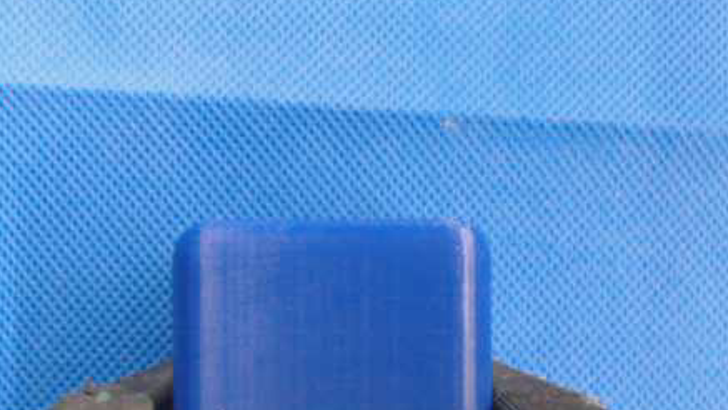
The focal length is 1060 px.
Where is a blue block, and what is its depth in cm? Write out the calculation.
Pixel: (335, 354)
Opposite edges: (175, 383), (490, 381)
Apparent span = √((490 - 175)² + (383 - 381)²) = 315 px
True span ≈ 4.1 cm
Distance from the camera = focal length · true span / apparent span = 1060 · 4.1 / 315 = 13.8 cm
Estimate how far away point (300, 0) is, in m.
0.174
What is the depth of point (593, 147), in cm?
17.9
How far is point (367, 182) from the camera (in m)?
0.177
